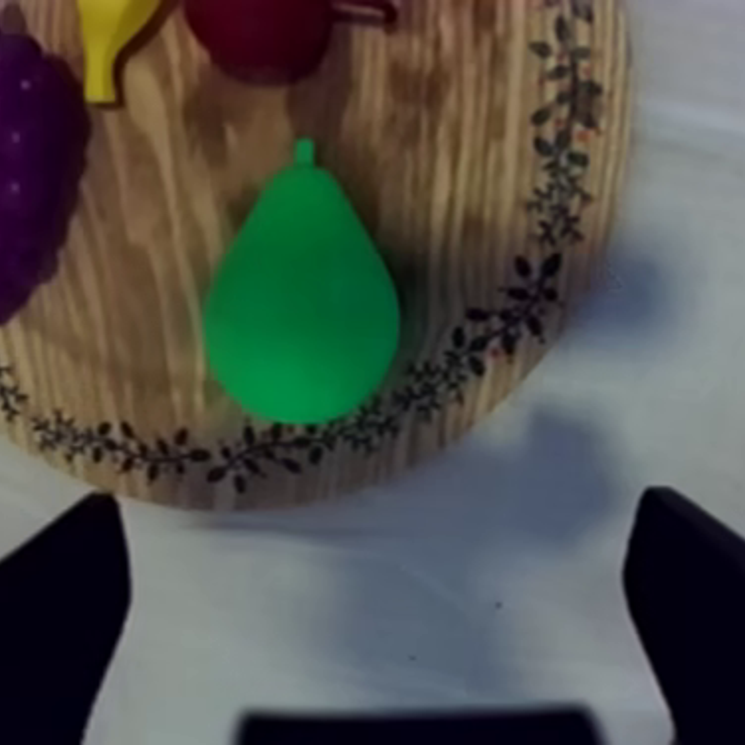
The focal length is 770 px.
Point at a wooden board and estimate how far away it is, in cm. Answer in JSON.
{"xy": [458, 109], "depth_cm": 26.6}
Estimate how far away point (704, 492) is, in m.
0.30
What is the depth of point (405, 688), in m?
0.36
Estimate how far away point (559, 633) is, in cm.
33.5
